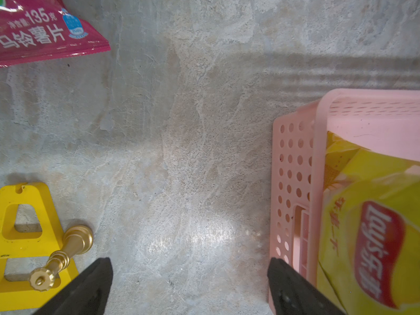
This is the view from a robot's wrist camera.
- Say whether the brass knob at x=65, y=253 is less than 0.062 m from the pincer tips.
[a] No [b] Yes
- a
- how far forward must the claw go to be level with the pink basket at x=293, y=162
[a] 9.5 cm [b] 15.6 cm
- a
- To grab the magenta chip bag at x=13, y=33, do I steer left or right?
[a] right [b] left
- b
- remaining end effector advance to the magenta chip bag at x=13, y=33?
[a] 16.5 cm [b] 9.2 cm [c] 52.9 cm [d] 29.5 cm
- b
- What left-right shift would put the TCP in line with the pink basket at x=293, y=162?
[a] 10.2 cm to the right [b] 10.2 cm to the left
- a
